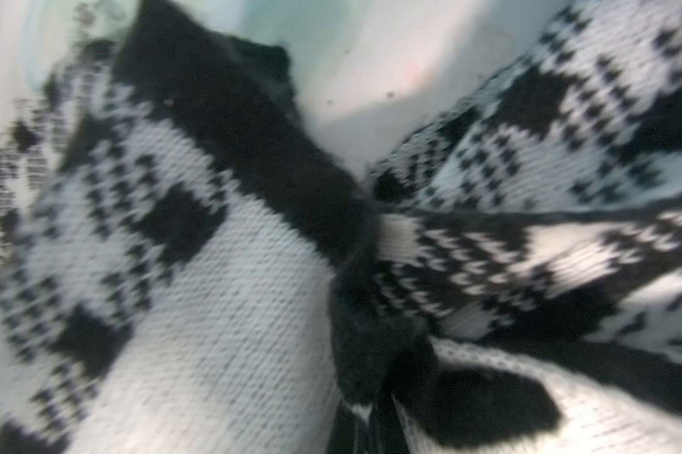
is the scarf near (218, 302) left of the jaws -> yes
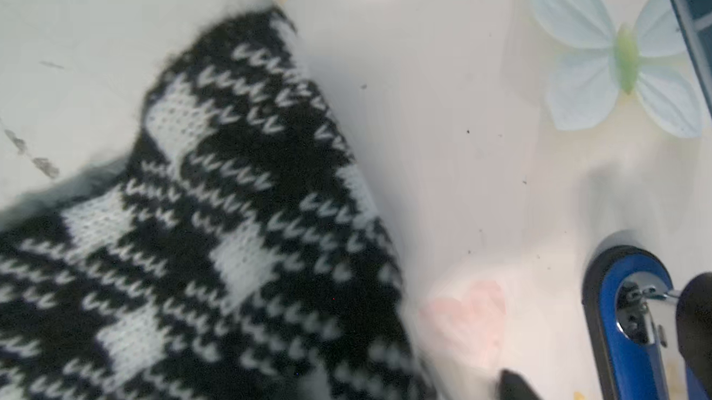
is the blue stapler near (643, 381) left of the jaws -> no
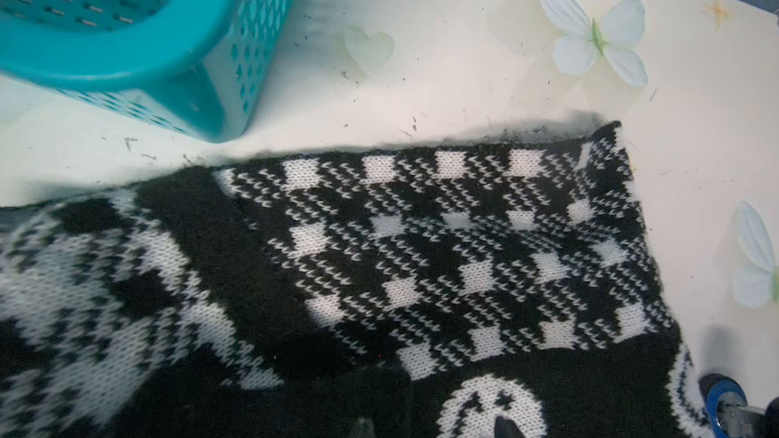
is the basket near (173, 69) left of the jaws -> yes
